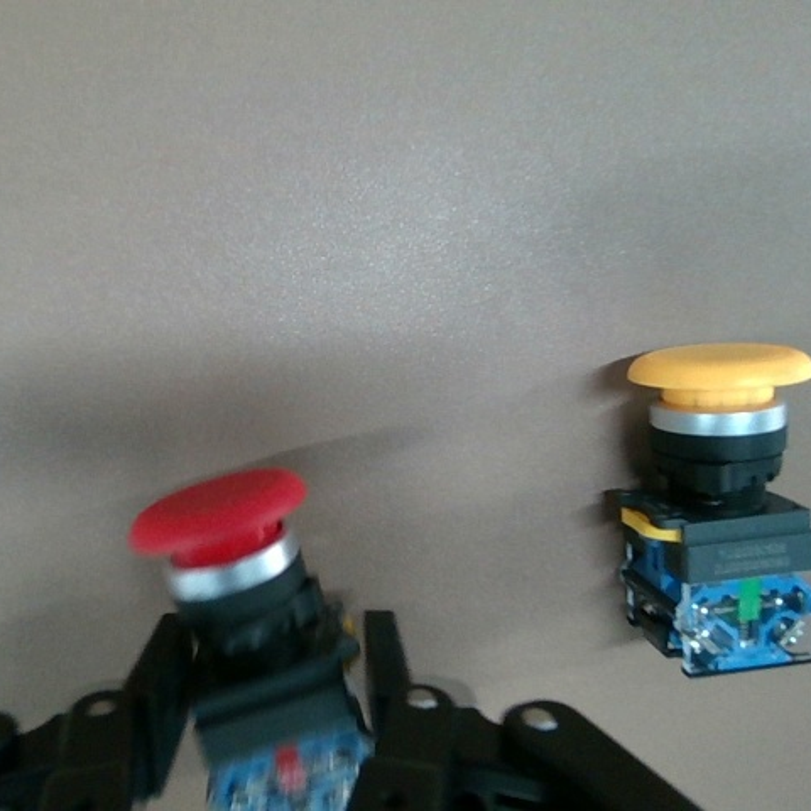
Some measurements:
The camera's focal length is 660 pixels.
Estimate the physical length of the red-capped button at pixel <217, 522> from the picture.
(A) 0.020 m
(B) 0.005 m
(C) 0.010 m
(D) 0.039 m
(D) 0.039 m
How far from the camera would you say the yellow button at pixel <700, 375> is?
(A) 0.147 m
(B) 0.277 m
(A) 0.147 m
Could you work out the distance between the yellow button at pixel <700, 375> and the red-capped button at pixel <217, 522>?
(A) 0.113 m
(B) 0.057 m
(A) 0.113 m
